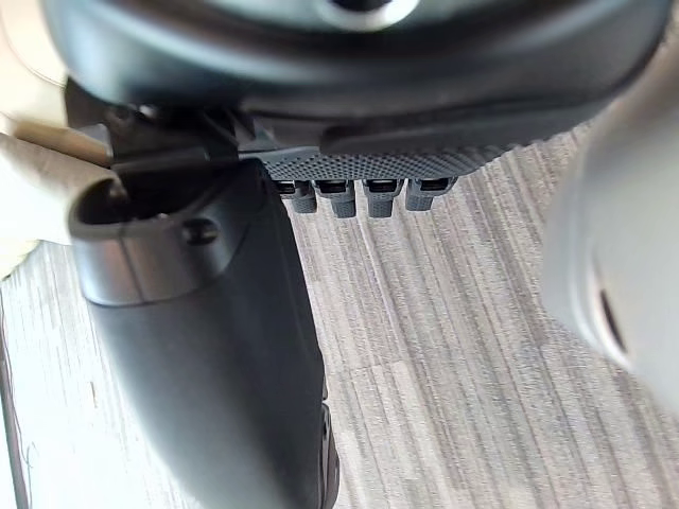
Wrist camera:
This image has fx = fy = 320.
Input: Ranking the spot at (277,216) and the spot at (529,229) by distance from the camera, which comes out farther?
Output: spot at (529,229)
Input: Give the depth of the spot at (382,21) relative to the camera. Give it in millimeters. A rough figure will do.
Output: 44
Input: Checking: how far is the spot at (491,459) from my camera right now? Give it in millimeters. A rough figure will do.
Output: 603
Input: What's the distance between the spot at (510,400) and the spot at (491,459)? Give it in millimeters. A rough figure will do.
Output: 121
